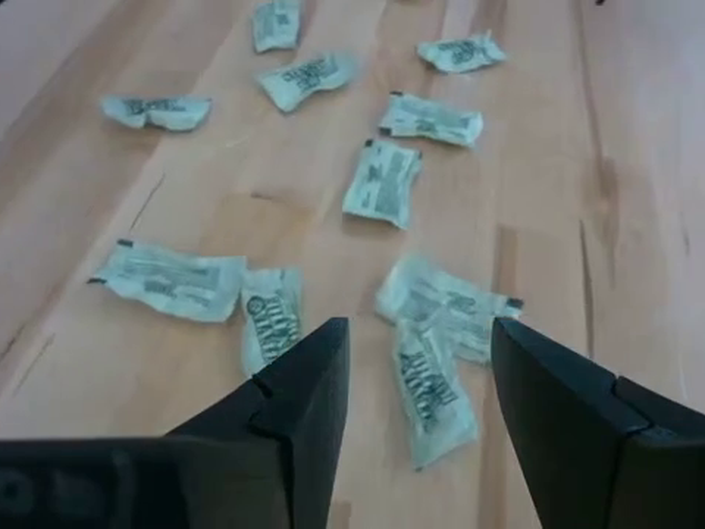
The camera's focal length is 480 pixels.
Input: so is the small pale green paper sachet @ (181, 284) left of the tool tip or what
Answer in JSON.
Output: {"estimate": true}
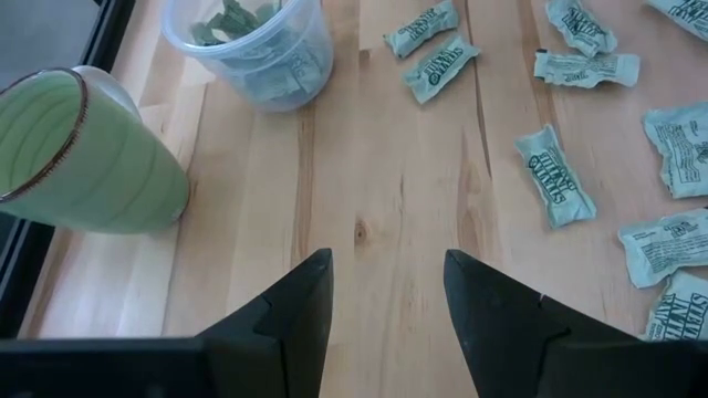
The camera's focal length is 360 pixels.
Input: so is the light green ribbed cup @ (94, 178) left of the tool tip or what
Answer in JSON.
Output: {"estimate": true}
